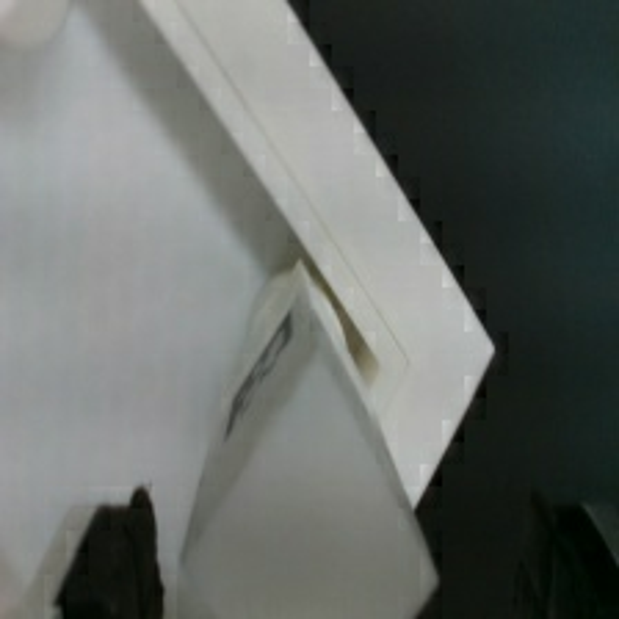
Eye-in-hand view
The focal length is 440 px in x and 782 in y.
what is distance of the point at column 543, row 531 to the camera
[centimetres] Roughly 7.8 cm from the viewpoint.
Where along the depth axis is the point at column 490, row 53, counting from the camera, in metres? 0.161 m.
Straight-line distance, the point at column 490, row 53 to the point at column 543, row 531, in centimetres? My estimate is 11.4 cm.
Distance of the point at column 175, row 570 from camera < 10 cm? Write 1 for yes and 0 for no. 0
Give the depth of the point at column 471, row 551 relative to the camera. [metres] It's 0.179 m away.
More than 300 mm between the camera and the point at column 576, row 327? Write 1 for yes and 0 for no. 0
